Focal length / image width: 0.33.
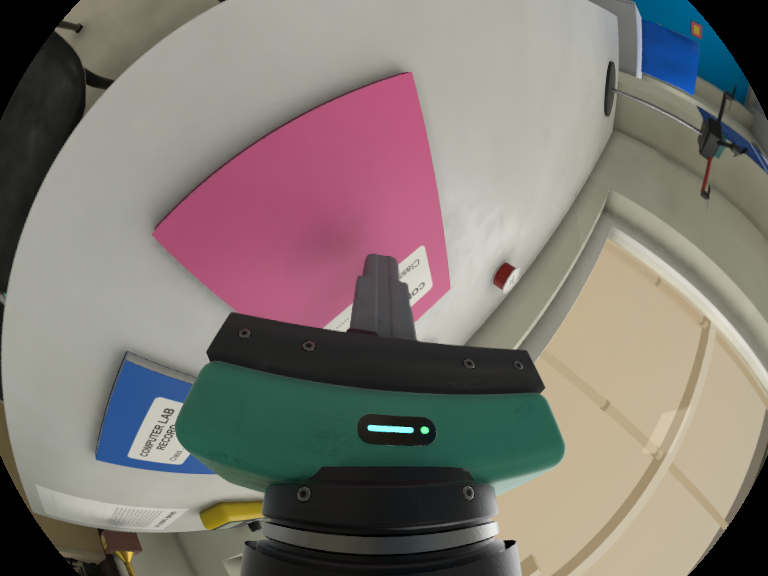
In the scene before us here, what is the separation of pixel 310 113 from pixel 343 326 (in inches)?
6.42

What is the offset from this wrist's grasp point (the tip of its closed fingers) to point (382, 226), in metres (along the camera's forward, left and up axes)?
(0.013, -0.002, 0.031)

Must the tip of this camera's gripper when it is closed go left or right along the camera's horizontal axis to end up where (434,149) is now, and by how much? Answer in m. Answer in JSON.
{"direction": "right", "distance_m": 0.043}

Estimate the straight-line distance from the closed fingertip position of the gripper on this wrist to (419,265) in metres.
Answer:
0.078

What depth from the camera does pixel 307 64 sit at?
3.52 inches

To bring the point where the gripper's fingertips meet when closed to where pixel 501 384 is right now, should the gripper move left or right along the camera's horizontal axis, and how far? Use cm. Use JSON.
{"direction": "right", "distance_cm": 4.0}

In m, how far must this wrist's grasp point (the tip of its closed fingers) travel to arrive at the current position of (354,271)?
0.028

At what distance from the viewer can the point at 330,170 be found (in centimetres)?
12.8

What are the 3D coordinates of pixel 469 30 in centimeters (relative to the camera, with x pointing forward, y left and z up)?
(11.8, -6.9, 20.6)

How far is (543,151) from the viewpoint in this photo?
0.297 meters

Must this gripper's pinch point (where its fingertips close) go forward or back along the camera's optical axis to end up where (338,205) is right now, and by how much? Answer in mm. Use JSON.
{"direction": "back", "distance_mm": 19}

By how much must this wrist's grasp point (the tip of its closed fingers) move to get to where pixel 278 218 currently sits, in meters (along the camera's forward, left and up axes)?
(-0.039, 0.054, 0.025)

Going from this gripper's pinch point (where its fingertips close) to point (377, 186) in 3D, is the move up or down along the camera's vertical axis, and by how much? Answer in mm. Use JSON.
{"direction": "up", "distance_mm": 53}

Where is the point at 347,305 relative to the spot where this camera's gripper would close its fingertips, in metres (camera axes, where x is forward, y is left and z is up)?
(0.036, 0.026, -0.027)

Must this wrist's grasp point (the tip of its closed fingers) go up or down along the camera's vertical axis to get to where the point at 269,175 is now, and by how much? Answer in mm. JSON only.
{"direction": "up", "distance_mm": 43}

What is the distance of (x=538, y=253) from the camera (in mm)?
563

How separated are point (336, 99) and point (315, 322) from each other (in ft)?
0.500

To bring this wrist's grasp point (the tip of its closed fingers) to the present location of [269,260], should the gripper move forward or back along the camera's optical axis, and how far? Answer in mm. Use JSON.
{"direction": "back", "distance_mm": 29}

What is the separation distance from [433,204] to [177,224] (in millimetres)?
181

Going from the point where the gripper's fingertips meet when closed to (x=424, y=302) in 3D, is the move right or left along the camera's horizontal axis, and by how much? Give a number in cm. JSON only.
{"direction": "right", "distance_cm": 4.8}
